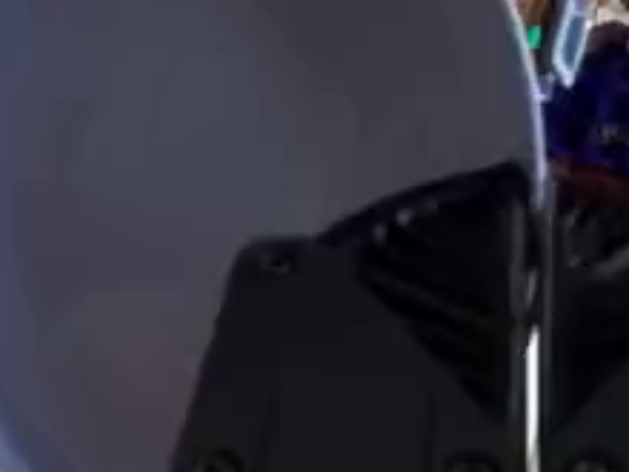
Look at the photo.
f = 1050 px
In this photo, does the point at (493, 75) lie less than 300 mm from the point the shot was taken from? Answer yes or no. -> Yes.
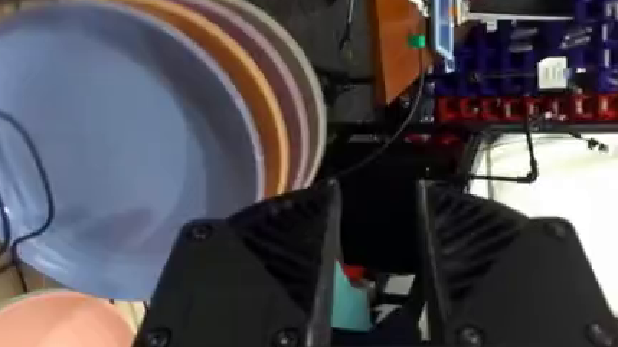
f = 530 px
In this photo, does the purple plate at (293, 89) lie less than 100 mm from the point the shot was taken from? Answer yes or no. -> No.
